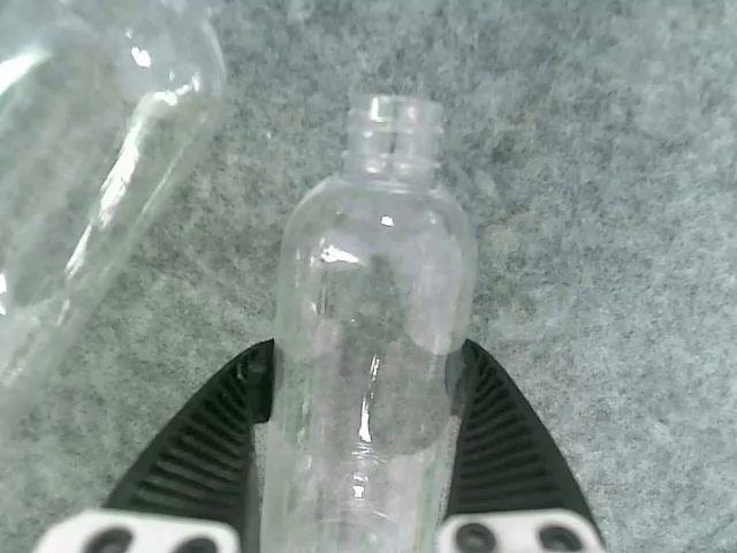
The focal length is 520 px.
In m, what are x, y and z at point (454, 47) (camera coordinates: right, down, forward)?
(0.017, -0.052, 0.119)

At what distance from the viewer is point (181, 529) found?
0.07 m

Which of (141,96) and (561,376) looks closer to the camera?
(141,96)

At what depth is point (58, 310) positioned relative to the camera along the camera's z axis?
0.390ft

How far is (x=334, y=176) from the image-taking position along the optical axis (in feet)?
0.39

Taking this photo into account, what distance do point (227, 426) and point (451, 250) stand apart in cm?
6.2

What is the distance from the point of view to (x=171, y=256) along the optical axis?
0.12 metres

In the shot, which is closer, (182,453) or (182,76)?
(182,453)

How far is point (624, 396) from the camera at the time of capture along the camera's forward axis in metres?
0.15

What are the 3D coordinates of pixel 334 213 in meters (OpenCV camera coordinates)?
(-0.010, -0.014, 0.117)

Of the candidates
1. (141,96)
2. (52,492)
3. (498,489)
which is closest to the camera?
(498,489)

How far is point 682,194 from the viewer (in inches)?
5.39

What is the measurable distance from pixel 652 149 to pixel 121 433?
15.2 centimetres

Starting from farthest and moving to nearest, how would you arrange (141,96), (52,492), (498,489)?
(52,492) → (141,96) → (498,489)

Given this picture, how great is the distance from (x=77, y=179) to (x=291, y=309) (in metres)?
0.05

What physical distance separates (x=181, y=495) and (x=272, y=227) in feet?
0.20

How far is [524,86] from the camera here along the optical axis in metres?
0.12

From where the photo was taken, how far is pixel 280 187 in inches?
4.74

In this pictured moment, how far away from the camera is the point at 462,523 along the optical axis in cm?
7.9

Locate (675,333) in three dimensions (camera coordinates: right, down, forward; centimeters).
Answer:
(8.3, 1.6, 14.6)

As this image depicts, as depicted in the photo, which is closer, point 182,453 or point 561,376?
point 182,453

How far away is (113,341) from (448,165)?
9.0 cm
